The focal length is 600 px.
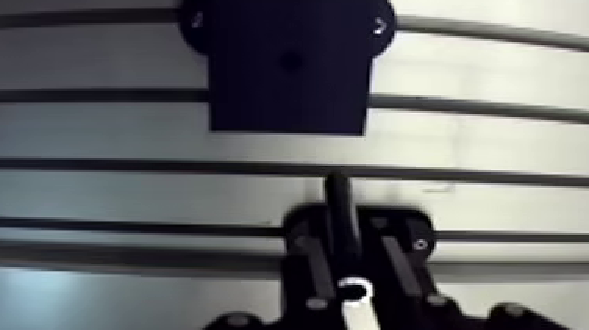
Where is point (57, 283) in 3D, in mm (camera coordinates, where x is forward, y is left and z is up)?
(408, 173, -86)

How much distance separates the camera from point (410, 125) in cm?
36.6

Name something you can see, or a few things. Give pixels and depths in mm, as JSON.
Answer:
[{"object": "slotted table", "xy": [552, 107], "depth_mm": 367}]

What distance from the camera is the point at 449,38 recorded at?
13.25 inches

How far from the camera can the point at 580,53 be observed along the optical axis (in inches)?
13.45

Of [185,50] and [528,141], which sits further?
[528,141]

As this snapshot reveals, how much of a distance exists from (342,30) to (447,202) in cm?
18.0

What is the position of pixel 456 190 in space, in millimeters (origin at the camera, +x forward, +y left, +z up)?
(392, -109, -16)

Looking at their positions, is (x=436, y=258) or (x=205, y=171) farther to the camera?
(x=436, y=258)

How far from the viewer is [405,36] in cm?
33.6

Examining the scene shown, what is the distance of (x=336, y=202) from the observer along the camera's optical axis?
7.81 inches

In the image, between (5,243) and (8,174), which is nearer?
(8,174)

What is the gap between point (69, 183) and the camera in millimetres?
380

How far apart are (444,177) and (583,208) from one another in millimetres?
117

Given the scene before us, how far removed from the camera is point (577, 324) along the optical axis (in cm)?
45.2

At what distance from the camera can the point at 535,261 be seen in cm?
43.0

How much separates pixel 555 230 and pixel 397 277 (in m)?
0.31

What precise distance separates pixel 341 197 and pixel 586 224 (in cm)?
29.7
